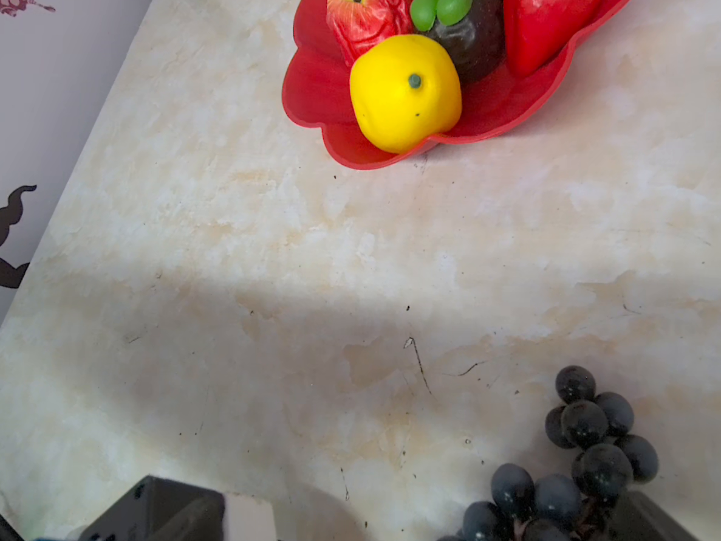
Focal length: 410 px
Question: If the robot picked up the green calyx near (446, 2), which way would it have to carry it in the image to reach the fruit bowl near (503, 90), down or up?
Answer: down

Question: From this view, does the lemon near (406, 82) appear narrower than 0.03 m? Reply YES or NO.
Answer: NO

Question: Move the fruit bowl near (503, 90), not the camera: which way, horizontally, gets it centred in the image?
Answer: left

